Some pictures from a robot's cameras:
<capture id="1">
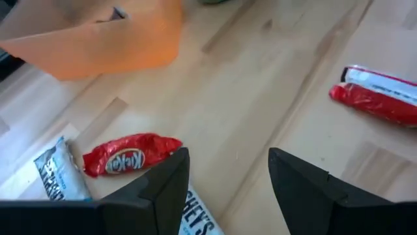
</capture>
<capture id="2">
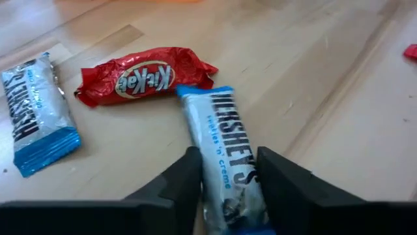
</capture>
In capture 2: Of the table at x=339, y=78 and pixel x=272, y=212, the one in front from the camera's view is pixel x=272, y=212.
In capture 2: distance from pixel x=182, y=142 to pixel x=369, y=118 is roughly ten centimetres
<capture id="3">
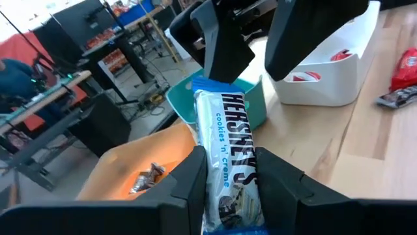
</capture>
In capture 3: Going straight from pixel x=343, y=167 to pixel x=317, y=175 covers three centimetres.
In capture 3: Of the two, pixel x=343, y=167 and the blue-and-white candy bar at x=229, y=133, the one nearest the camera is the blue-and-white candy bar at x=229, y=133.
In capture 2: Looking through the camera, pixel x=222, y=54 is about fifteen centimetres away.
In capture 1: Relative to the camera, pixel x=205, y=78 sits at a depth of twenty-two centimetres.
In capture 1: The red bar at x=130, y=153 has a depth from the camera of eighteen centimetres.
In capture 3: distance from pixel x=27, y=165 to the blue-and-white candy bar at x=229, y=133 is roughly three hundred forty-three centimetres
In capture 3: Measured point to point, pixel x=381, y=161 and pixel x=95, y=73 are three hundred thirty-eight centimetres apart.
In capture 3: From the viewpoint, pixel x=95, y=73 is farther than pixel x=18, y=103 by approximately forty-eight centimetres.
